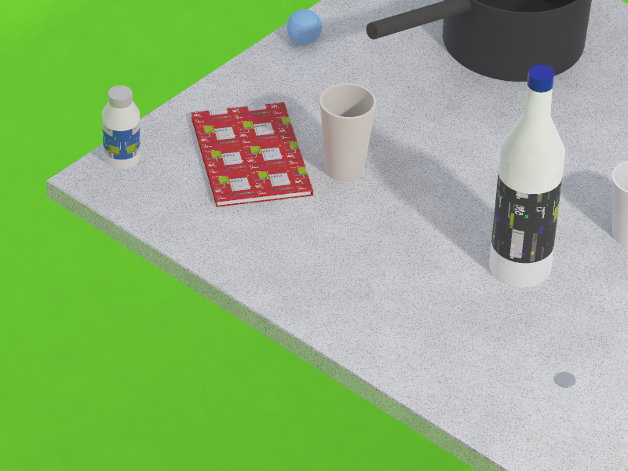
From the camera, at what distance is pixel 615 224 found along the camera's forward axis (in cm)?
318.6

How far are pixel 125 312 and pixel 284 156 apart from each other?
81.8 centimetres

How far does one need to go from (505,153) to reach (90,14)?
1.733m

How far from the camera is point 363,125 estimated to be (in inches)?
126.27

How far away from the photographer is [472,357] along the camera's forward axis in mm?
3038

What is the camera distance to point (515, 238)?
308.2 cm

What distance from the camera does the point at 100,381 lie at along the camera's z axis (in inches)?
154.32

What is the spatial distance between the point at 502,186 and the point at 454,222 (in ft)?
0.589

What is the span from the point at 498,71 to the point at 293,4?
4.177 feet

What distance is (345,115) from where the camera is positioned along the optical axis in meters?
3.266

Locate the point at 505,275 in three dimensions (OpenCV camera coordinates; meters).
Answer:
(0.232, 0.048, 3.127)

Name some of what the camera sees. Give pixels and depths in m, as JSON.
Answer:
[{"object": "book", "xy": [251, 154], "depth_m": 3.292}, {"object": "bottle", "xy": [528, 190], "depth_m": 3.029}]

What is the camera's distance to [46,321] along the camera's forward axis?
4.015m

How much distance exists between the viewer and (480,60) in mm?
3429

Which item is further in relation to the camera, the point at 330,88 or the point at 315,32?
the point at 315,32

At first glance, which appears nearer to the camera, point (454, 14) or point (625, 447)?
point (625, 447)

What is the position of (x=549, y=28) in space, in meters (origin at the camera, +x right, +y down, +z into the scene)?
(0.308, -0.271, 3.381)
